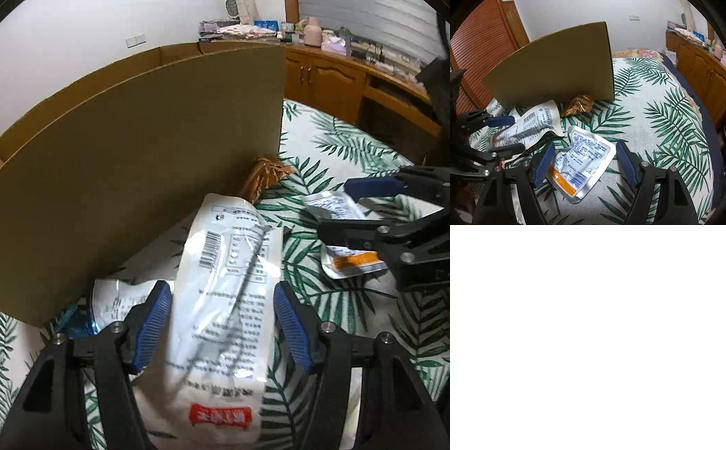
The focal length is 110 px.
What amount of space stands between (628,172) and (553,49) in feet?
0.519

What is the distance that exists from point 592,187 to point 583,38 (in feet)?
0.553

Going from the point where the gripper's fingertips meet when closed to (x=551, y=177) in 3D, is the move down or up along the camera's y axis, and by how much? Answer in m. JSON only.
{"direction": "down", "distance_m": 0.035}

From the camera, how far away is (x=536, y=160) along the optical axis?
78mm

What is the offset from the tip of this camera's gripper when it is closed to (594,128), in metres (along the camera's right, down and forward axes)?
(0.011, -0.017, 0.017)

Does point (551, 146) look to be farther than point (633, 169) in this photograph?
Yes

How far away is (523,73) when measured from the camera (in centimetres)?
14.8

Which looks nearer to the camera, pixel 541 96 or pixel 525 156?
pixel 525 156

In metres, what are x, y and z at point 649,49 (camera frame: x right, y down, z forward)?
(1.181, -1.202, 1.419)

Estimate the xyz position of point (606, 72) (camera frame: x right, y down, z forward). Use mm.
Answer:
(28, -57, 135)

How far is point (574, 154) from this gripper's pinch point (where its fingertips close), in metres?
0.023

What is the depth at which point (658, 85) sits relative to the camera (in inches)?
6.80

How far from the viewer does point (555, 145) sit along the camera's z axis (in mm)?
144

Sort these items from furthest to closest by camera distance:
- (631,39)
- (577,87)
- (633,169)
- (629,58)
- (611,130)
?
(631,39) > (629,58) > (577,87) > (611,130) > (633,169)

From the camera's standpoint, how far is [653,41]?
4.158ft

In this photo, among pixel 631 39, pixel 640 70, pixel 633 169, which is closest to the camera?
pixel 633 169

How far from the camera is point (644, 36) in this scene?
4.085 feet

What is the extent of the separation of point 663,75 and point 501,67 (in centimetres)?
34.2

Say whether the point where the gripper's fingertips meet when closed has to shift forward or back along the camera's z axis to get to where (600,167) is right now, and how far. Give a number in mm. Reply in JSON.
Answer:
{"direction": "back", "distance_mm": 19}

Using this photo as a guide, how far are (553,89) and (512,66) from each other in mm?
87

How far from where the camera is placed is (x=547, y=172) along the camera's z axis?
0.351ft

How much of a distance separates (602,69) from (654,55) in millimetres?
1121

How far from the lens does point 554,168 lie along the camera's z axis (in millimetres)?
108

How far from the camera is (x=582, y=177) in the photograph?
10.2 centimetres

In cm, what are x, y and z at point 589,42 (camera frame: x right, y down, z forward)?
(0.5, -8.4, 10.4)

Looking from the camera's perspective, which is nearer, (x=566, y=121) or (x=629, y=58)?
(x=566, y=121)

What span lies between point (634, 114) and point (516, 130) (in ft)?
0.617
